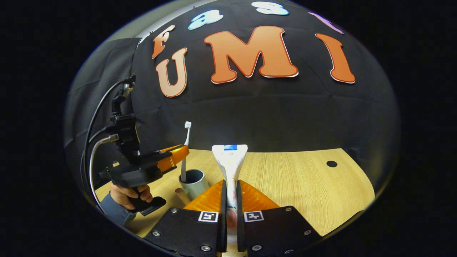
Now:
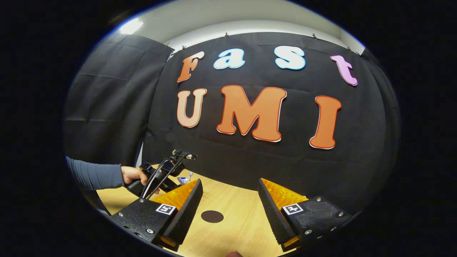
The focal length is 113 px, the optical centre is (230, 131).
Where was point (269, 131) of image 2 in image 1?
[281, 66]
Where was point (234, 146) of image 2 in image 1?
[240, 96]
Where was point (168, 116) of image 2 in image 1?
[152, 95]
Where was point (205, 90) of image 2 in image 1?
[184, 49]
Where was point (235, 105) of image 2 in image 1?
[227, 48]
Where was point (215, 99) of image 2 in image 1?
[199, 52]
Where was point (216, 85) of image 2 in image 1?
[197, 41]
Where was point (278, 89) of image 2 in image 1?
[272, 26]
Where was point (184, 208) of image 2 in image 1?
on the gripper
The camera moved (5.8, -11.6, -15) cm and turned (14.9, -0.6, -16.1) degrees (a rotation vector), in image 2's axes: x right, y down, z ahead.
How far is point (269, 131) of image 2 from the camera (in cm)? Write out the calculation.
Same point in image 1: (281, 66)
Lens distortion: too large to triangulate
Depth ≈ 52.0 cm
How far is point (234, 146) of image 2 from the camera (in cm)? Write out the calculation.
Same point in image 1: (240, 96)
Lens distortion: too large to triangulate
Depth ≈ 62.0 cm
